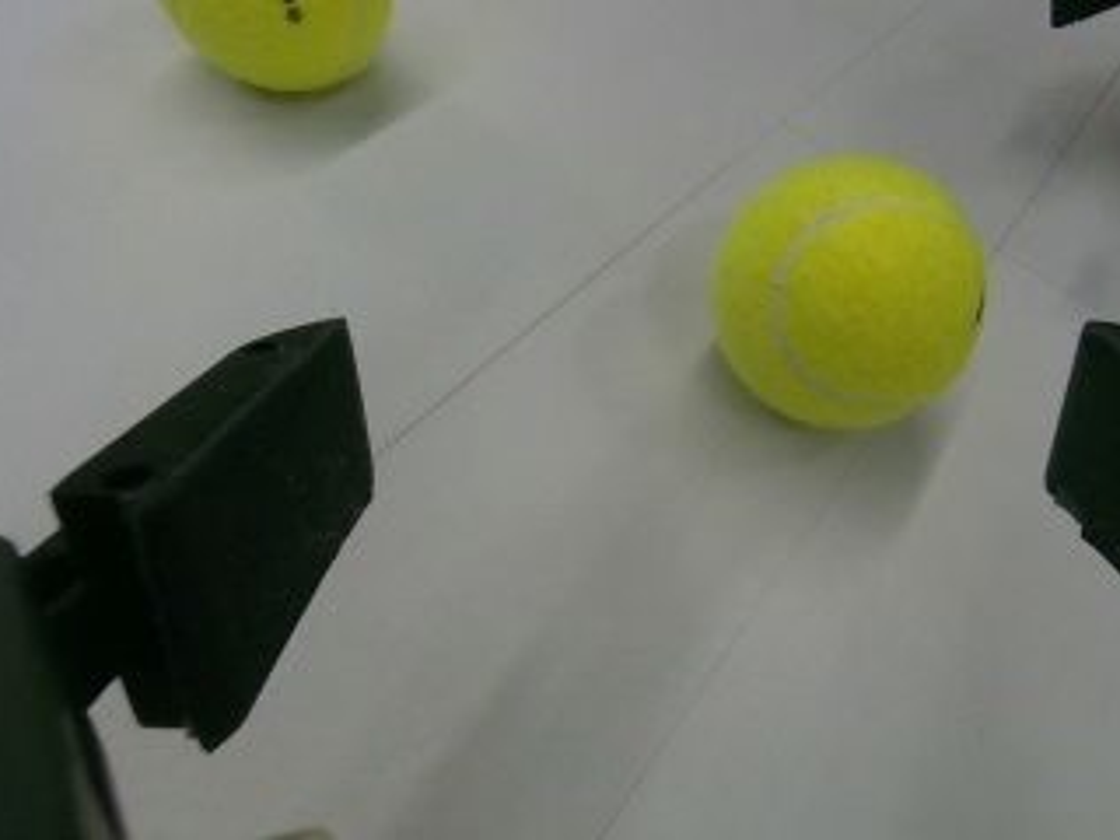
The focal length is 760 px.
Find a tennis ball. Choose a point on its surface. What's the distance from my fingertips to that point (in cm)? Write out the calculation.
Where the fingertips would meet: at (694, 387), depth ≈ 10.8 cm
Tennis ball: at (848, 271), depth ≈ 16.1 cm
Forward = object depth − fingertip depth = 16.1 − 10.8 = 5.3 cm
Right of the fingertips ≈ 3.5 cm
Down from the fingertips ≈ -2.7 cm
Total distance = √(forward² + right² + down²) = √(5.3² + 3.5² + (-2.7)²) = 6.9 cm
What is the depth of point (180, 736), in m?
0.14
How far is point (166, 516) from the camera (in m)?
0.06
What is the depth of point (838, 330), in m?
0.16
